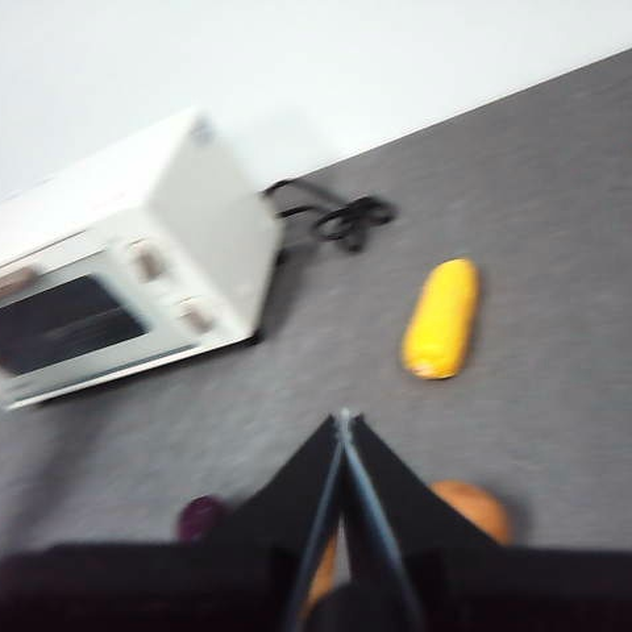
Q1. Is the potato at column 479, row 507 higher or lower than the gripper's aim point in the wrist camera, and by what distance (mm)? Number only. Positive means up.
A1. -157

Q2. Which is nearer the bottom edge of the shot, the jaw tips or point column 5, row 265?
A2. the jaw tips

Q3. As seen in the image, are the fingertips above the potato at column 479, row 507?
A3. yes

